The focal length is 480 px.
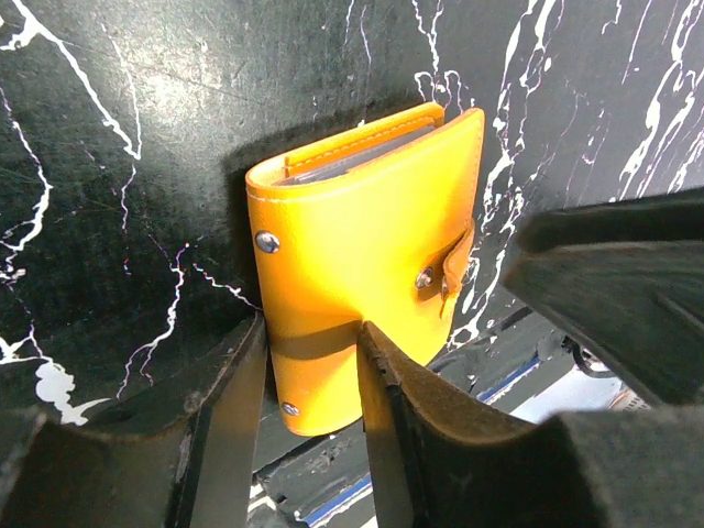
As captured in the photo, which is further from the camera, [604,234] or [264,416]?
[264,416]

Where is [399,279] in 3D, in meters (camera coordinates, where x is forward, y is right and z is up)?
(0.152, 0.015, -0.005)

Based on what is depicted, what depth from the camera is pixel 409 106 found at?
0.473 ft

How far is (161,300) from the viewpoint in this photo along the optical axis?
120mm

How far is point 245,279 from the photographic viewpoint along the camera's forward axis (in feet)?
0.445

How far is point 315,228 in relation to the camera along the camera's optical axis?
11.8cm

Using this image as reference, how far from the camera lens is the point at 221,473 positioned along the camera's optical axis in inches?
3.24

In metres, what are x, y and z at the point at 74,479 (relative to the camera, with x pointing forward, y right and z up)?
(0.039, -0.024, -0.019)

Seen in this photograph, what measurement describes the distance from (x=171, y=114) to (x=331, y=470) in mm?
203

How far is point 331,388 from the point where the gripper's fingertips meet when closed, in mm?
26

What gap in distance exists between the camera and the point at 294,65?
112mm

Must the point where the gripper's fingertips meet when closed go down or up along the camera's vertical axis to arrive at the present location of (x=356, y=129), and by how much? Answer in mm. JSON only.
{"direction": "up", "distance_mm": 57}

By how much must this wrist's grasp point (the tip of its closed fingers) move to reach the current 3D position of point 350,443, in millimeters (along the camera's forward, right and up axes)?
(95, 13, -73)

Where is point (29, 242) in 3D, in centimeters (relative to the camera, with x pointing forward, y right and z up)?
(9.1, -6.6, 0.4)

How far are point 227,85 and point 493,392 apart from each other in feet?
0.999

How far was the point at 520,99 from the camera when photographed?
18.0 centimetres

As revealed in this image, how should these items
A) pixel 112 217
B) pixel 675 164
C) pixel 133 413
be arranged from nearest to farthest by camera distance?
pixel 133 413 → pixel 112 217 → pixel 675 164

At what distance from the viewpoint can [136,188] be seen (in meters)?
0.101

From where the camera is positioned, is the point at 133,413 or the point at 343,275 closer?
the point at 133,413

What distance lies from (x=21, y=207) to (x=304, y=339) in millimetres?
81

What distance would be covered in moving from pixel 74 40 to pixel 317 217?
6.1 cm

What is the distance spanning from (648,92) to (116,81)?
0.261 meters

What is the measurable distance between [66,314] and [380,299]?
87 millimetres

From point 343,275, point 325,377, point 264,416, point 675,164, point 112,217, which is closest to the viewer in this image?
point 112,217

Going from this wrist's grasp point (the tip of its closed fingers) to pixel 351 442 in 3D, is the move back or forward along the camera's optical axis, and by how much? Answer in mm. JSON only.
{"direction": "forward", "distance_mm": 96}

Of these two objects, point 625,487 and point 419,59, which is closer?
point 625,487

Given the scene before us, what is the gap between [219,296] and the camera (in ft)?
0.434
